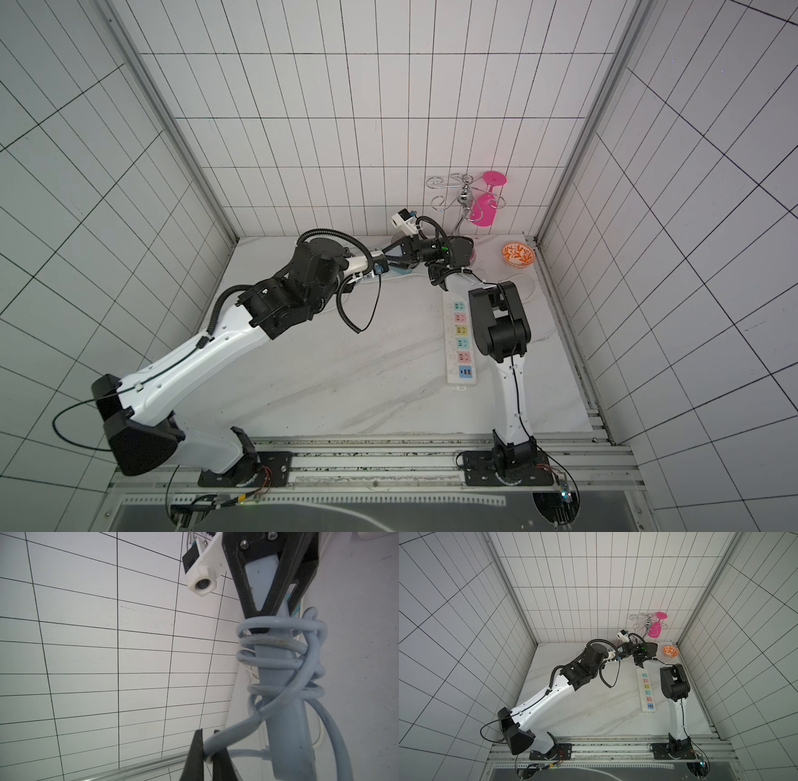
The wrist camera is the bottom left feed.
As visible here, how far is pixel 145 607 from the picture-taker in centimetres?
41.0

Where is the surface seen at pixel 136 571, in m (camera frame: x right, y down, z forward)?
(-0.189, -0.216, 0.378)

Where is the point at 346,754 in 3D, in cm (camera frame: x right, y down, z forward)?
(8.4, 5.5, 8.4)

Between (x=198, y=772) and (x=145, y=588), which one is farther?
(x=145, y=588)

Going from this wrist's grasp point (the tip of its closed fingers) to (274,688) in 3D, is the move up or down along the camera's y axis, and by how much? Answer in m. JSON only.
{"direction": "up", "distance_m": 0.031}

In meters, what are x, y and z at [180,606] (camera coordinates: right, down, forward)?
(-0.084, -0.153, 0.452)

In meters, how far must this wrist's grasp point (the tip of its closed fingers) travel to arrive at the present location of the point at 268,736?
0.047

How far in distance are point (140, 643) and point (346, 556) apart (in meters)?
0.540

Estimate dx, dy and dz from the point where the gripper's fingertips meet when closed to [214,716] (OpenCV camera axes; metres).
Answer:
(0.036, 0.209, 0.561)

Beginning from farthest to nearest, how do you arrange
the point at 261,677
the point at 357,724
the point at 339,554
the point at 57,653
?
the point at 57,653, the point at 339,554, the point at 357,724, the point at 261,677

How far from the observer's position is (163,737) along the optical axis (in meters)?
0.572

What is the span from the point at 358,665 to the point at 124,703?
24.30 inches

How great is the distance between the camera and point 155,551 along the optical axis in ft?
1.252

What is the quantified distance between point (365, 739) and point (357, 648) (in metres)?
0.163

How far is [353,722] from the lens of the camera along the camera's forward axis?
27.7cm

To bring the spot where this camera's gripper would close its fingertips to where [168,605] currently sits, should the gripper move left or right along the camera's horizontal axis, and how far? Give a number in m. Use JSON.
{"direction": "left", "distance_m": 0.118}

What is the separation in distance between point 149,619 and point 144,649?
3.59 inches

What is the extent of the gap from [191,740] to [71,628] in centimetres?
58.1

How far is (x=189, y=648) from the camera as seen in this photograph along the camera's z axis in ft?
1.663

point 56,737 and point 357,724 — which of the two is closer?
point 357,724

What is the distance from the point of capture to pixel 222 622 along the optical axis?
53.2 centimetres

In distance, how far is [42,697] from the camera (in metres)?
0.369

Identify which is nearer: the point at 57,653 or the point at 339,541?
the point at 339,541

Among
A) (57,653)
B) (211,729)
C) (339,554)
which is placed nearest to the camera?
(339,554)

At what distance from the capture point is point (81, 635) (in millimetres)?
367

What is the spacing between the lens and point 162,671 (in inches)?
19.30

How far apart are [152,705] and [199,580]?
0.464 meters
